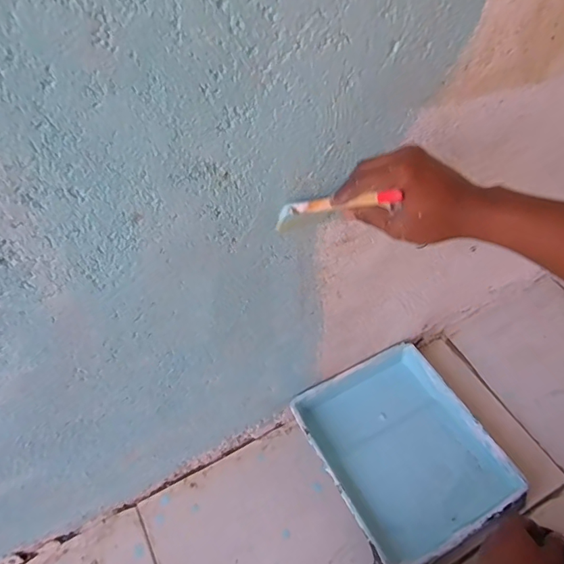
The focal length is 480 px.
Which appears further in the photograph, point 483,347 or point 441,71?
point 483,347

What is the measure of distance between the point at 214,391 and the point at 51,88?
515 mm

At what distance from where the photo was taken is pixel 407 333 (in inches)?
39.24

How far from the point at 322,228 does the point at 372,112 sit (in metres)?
0.160

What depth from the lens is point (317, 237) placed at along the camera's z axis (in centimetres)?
63.1

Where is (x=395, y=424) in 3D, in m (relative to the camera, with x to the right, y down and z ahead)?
(0.222, 0.277, 0.917)

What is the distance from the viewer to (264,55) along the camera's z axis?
426mm

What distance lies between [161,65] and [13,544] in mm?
828

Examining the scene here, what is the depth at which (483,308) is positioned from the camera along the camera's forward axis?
1068mm

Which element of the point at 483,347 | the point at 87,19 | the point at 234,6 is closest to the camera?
the point at 87,19

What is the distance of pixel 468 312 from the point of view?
107.2 cm

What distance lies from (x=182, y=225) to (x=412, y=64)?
300 mm

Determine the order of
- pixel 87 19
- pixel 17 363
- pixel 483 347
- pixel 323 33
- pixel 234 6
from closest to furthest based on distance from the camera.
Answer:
pixel 87 19
pixel 234 6
pixel 323 33
pixel 17 363
pixel 483 347

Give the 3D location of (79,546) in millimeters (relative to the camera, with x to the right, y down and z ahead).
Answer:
(-349, 458, 831)

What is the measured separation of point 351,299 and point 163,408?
343mm

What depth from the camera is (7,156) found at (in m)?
0.384

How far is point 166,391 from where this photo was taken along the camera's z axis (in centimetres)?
70.6

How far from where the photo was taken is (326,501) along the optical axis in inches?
33.48

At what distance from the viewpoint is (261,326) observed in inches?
27.92

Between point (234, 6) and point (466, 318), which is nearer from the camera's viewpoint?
point (234, 6)

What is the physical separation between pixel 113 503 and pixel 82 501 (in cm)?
6.9

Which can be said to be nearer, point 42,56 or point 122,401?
point 42,56

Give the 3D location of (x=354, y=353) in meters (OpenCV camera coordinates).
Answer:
(0.141, 0.139, 0.921)
